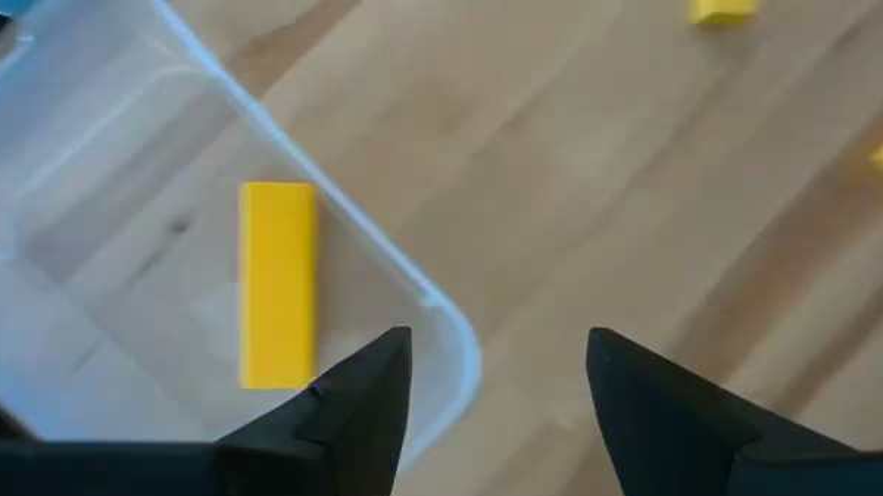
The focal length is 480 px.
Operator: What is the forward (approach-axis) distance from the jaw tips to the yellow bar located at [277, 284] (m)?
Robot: 0.095
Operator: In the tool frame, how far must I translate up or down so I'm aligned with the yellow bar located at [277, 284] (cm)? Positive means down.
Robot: 2.1
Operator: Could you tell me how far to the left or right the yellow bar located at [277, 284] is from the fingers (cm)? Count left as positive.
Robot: 9.2
